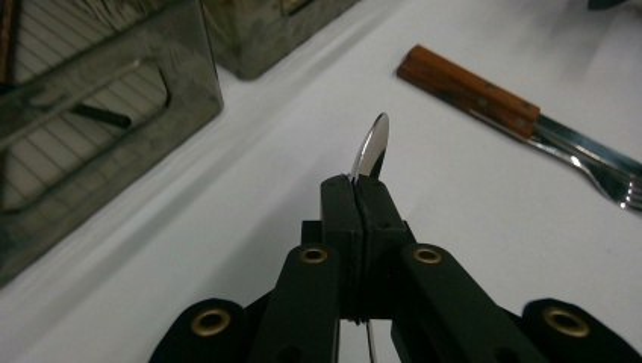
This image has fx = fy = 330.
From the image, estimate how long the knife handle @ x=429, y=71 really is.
~9.6 centimeters

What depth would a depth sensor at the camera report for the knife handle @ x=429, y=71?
~22.9 centimeters

